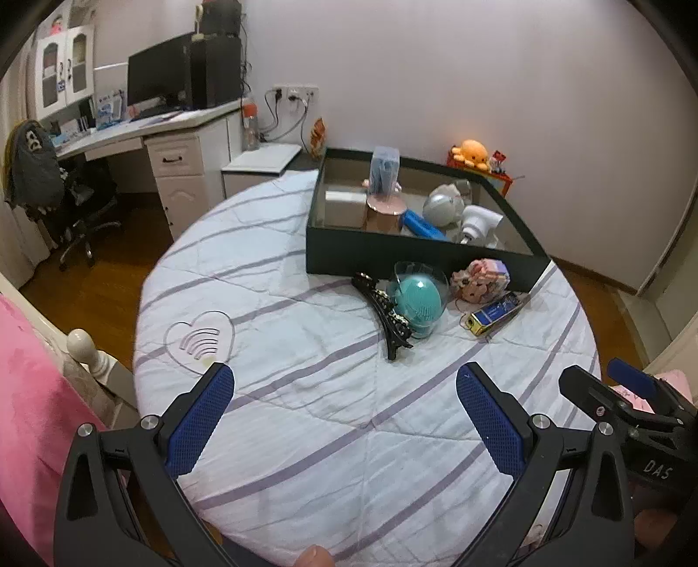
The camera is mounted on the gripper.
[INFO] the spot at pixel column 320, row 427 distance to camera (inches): 6.3
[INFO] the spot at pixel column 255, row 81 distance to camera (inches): 41.4
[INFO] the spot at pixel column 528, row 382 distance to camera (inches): 7.6
